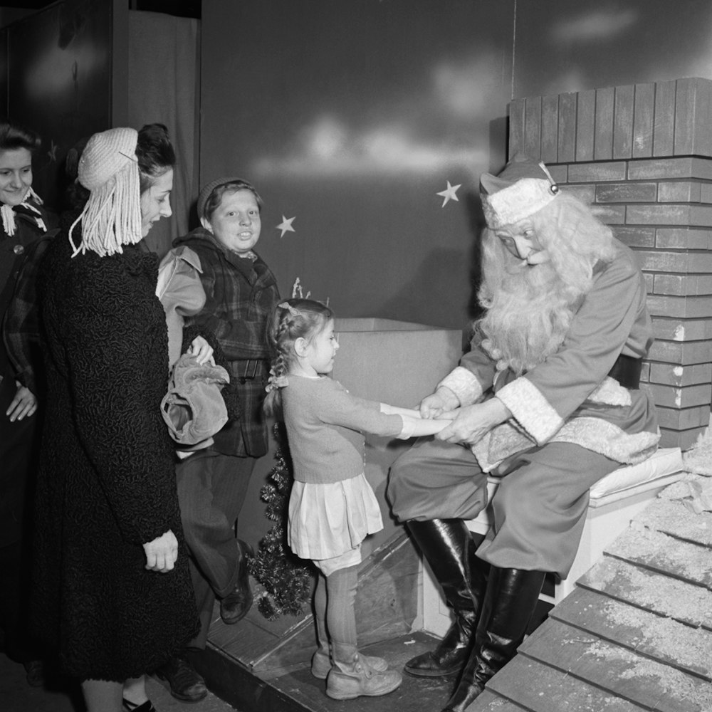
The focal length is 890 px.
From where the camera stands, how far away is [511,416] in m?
3.06

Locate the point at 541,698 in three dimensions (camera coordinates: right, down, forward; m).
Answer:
(0.54, 1.00, 2.58)

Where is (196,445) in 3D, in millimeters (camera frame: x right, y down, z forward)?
(-543, 303, 3012)

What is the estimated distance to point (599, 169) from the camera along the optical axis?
3.53 m

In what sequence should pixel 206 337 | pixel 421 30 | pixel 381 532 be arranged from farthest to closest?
1. pixel 421 30
2. pixel 381 532
3. pixel 206 337

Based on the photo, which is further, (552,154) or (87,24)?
(87,24)

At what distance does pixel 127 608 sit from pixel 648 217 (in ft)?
7.68

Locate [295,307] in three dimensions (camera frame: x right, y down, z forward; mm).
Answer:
(-203, -160, 2955)

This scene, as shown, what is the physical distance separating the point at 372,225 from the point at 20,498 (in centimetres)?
221

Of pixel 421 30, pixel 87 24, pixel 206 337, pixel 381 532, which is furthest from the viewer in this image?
pixel 87 24

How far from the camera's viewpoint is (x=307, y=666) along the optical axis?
11.3 ft

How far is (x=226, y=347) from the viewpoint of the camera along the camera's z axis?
3.43 meters

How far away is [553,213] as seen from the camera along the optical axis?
311cm

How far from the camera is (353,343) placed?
3521 mm

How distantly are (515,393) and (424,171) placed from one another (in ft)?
5.86

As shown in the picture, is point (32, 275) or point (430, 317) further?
point (430, 317)

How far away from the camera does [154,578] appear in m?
2.54

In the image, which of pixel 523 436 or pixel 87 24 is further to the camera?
pixel 87 24

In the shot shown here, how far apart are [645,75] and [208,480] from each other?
2.39m

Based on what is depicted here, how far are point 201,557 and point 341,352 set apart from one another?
0.97 metres

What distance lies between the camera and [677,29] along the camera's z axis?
3.43 metres

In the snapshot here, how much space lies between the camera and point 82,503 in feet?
8.13

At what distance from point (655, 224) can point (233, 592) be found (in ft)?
7.41
